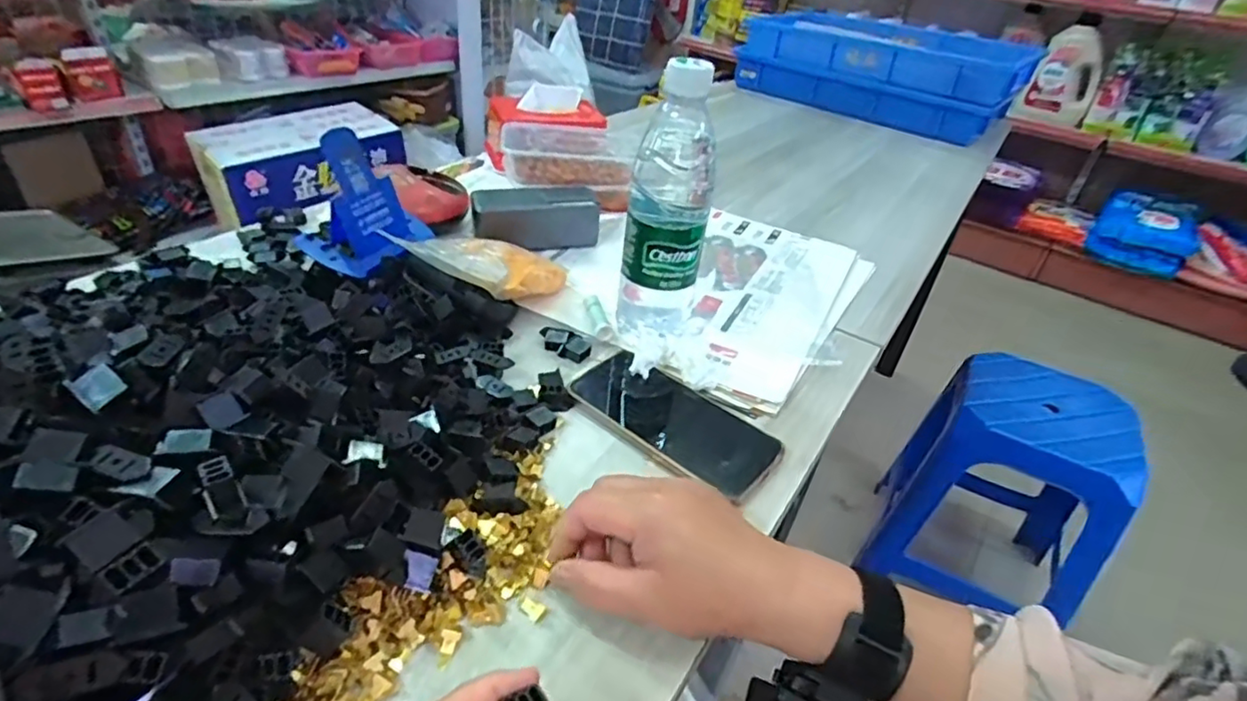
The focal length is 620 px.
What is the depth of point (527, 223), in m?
0.642
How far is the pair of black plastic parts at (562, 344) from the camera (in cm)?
53.0
